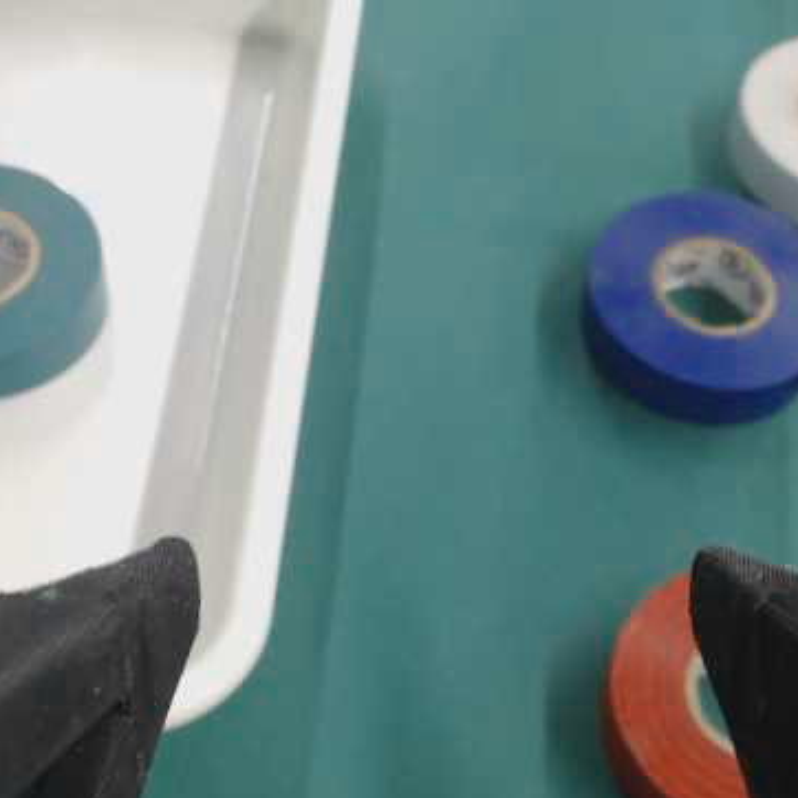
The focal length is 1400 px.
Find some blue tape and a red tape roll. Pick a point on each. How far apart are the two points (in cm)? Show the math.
Blue tape: at (702, 373), depth ≈ 39.2 cm
Red tape roll: at (671, 761), depth ≈ 33.2 cm
Gap across the image ≈ 10.0 cm
Depth gap = 39.2 − 33.2 = 6.0 cm
Total distance = √(gap across the image² + depth gap²) = √(10.0² + 6.0²) = 11.7 cm
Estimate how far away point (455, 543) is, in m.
0.377
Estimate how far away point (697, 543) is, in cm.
38.6
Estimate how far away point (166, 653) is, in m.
0.152
